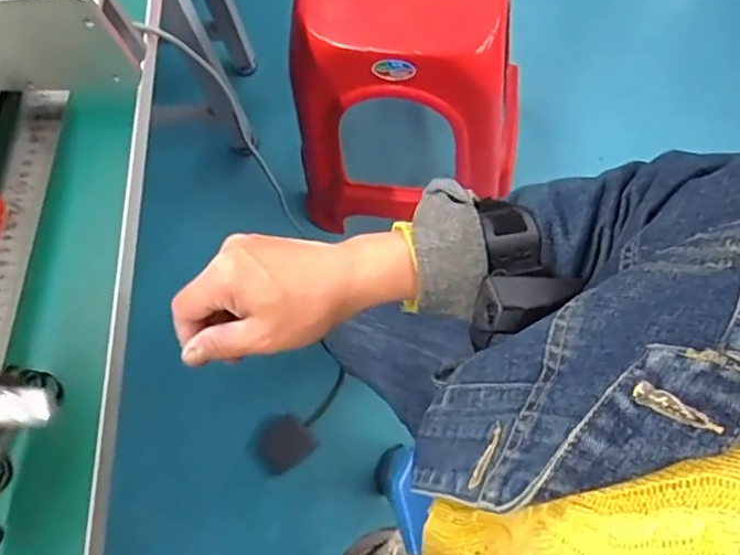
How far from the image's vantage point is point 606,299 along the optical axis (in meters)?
0.253

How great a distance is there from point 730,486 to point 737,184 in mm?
126

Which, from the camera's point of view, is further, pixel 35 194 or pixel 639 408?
pixel 35 194

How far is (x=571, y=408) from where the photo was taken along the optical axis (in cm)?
23.5

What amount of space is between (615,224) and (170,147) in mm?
1217

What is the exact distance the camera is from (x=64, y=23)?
0.400m

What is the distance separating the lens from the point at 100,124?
0.505m

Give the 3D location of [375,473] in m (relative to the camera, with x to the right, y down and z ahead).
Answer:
(0.011, 0.352, 1.106)

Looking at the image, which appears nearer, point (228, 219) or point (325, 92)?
point (325, 92)

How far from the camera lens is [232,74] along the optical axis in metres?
1.440

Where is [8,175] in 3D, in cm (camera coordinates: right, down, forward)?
(-26.8, -7.6, 47.9)

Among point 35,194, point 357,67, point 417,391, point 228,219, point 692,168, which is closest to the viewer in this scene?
point 692,168

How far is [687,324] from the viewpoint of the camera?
215 mm

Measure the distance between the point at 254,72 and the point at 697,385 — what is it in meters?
1.443

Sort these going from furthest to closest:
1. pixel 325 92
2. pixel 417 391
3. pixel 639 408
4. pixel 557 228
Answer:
pixel 325 92 → pixel 417 391 → pixel 557 228 → pixel 639 408

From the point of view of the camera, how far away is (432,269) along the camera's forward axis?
0.350 metres

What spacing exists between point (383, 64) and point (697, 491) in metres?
0.759

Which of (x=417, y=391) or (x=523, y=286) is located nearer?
(x=523, y=286)

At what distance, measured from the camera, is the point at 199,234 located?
5.108 ft

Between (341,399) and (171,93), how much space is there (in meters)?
0.717

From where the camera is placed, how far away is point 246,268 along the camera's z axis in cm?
33.4

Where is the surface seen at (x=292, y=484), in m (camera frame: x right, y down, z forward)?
(-0.139, 0.376, 1.129)

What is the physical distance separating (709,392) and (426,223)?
8.15 inches
